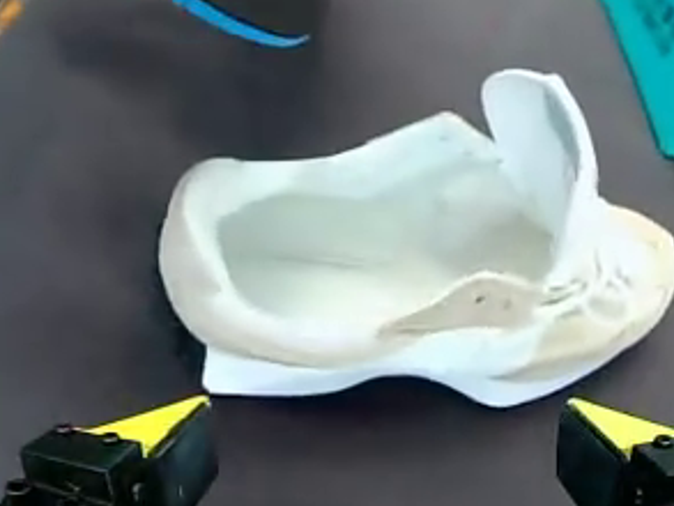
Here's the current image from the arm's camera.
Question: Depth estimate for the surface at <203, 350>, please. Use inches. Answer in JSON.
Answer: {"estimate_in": 10.1}

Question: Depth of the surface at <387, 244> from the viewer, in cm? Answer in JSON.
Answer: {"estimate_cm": 23.4}

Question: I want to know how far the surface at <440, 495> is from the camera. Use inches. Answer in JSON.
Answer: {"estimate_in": 9.0}

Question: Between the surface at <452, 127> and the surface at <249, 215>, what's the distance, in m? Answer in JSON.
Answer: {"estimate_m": 0.097}

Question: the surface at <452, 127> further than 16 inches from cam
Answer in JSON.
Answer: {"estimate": false}

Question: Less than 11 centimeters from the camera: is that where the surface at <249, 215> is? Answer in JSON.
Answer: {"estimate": false}

